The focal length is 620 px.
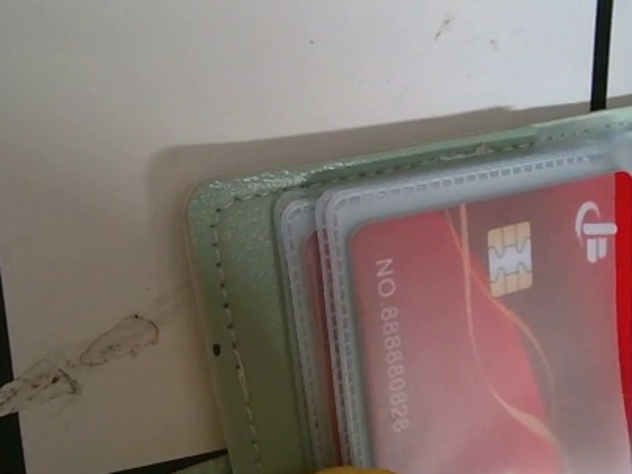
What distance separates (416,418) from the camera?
3.66 inches

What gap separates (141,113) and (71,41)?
1.1 centimetres

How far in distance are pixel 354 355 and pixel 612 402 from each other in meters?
0.06

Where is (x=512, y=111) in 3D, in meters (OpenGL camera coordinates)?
(0.033, 0.021, -0.103)

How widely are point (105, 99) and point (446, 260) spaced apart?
52mm

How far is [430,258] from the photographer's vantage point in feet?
0.30

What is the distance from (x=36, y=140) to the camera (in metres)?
0.08

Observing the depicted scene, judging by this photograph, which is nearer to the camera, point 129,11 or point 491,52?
point 129,11

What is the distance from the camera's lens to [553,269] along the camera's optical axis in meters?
0.10

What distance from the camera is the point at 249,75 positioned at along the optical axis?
0.09 metres

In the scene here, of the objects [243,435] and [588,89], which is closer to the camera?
[243,435]

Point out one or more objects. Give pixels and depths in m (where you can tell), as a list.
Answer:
- holder [222,318]: 0.086 m
- clear sleeve [321,229]

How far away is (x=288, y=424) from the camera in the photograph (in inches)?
3.53

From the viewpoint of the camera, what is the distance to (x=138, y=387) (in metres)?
0.09

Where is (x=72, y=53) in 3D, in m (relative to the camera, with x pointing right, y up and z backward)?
(-0.029, 0.022, -0.078)

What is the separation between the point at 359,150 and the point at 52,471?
6.2 cm

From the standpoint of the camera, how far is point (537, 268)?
9.9cm
